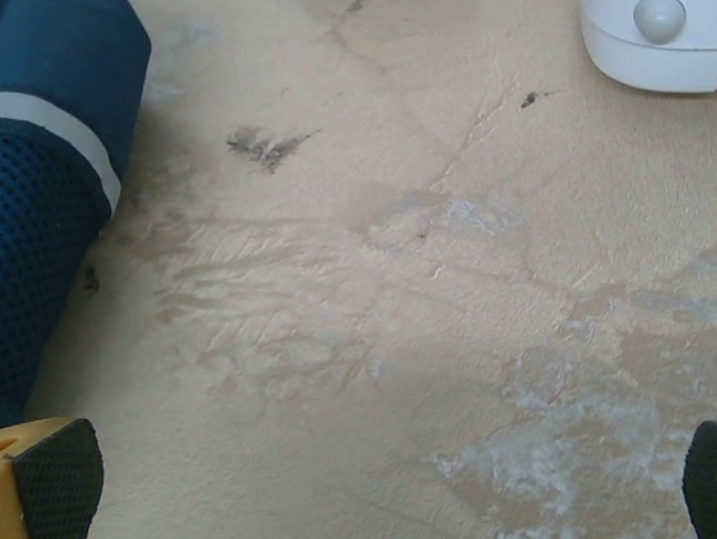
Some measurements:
A string stretched from point (166, 35) to point (402, 331) would measure seven inches.
In this image, the depth of point (612, 282) is roughly six inches.
Between point (402, 331) and point (166, 35), the one that lies farther from the camera is point (166, 35).
Of point (122, 35) and point (9, 52), the one farther from the camera is point (122, 35).
